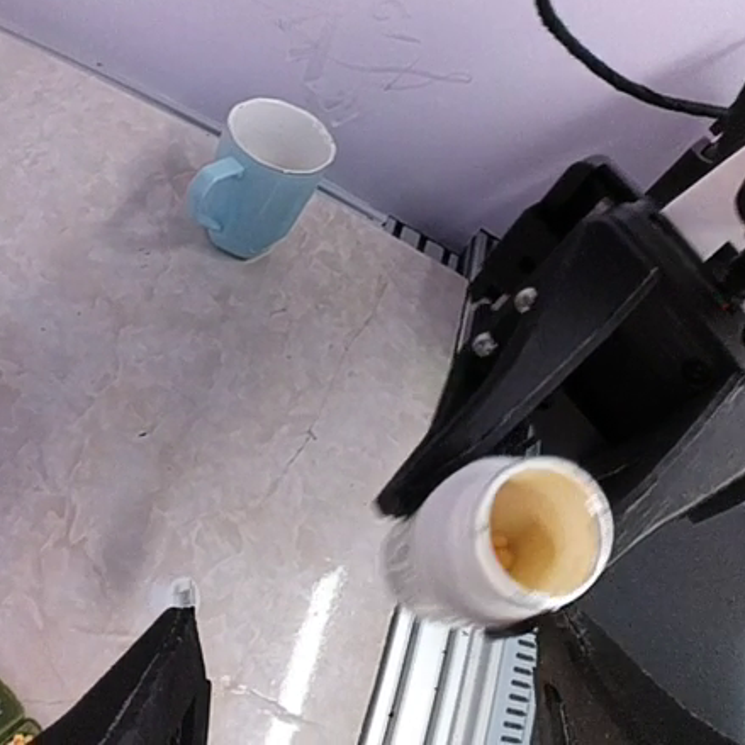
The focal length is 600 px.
To close the horizontal gap between the pale blue mug and the gripper by moving only the pale blue mug, should it be shifted right or left?
=> right
When pixel columns are numbered from the left, which object has the smaller column index, the white bottle at column 538, row 523 or the pale blue mug?
=> the pale blue mug
If the white bottle at column 538, row 523 were pushed directly away from the centre of the photo, which way would it move in the image, left or right?
=> right
Would it be correct to say the pale blue mug sits farther from the lens than the white bottle at column 538, row 523?
=> yes
Which has less clearance from the photo's bottom edge, the white bottle at column 538, row 523 or the pale blue mug?
=> the white bottle
Does the pale blue mug fall short of being as far from the camera as the white bottle at column 538, row 523?
=> no
